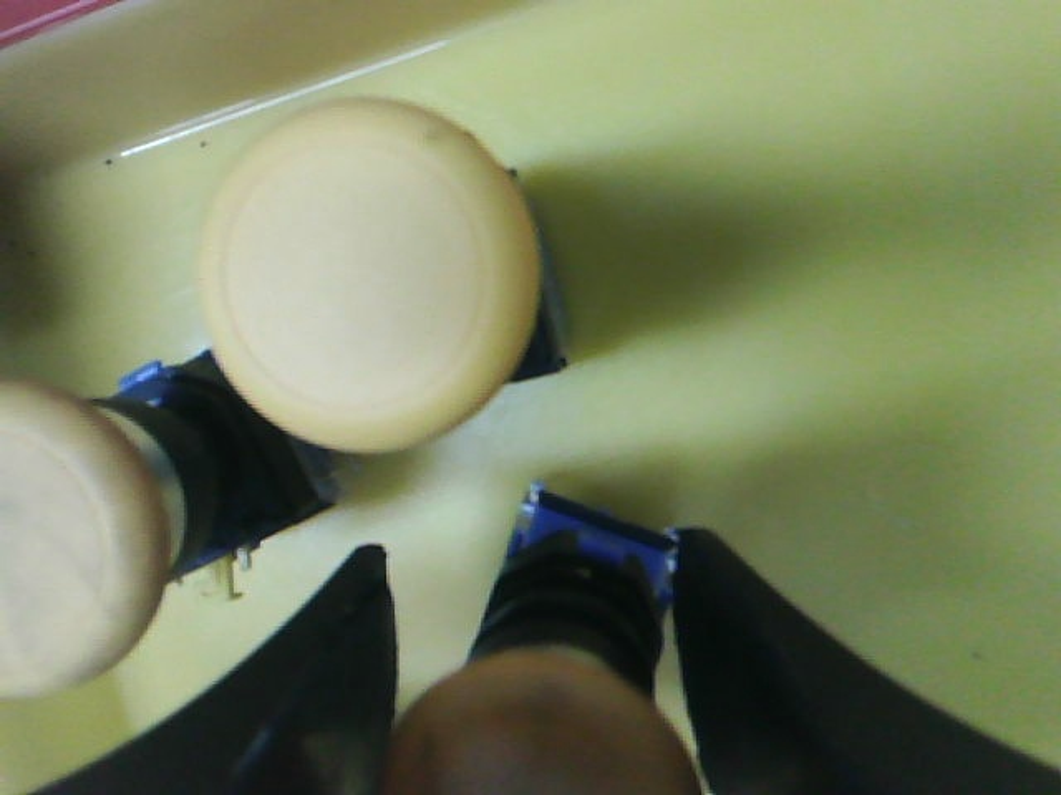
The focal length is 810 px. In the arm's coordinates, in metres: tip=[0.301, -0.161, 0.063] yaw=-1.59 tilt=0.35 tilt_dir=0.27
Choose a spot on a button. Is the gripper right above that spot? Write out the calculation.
Button: pixel (547, 721)
Where the gripper would land: (546, 602)
Gap right in the picture ≈ 0.004 m
Gap up in the picture ≈ -0.001 m
Picture right, in the arm's axes = (cos(yaw), sin(yaw)) = (cos(-1.59), sin(-1.59)) = (-0.019, -1.000)
Picture up, in the arm's axes = (-sin(yaw), cos(yaw)) = (1.000, -0.019)
Move = gap right * picture right + gap up * picture up = 0.004 * (-0.019, -1.000) + (-0.001) * (1.000, -0.019) = (-0.001, -0.004) m
New position = tip + move = (0.301, -0.161) + (-0.001, -0.004) = (0.300, -0.165) m
Length of the move = sqrt((-0.001)^2 + (-0.004)^2) = 0.004 m
Lined up (within 0.02 m)? 0.004 < 0.02, so yes
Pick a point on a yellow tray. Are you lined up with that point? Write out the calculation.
Yellow tray: pixel (829, 249)
Where the gripper would land: (546, 602)
Gap right in the picture ≈ 0.052 m
Gap up in the picture ≈ 0.054 m
Picture right, in the arm's axes = (cos(yaw), sin(yaw)) = (cos(-1.59), sin(-1.59)) = (-0.019, -1.000)
Picture up, in the arm's axes = (-sin(yaw), cos(yaw)) = (1.000, -0.019)
Move = gap right * picture right + gap up * picture up = 0.052 * (-0.019, -1.000) + 0.054 * (1.000, -0.019) = (0.053, -0.053) m
New position = tip + move = (0.301, -0.161) + (0.053, -0.053) = (0.354, -0.214) m
Length of the move = sqrt(0.053^2 + (-0.053)^2) = 0.075 m
Lined up (within 0.02 m)? 0.075 >= 0.02, so no
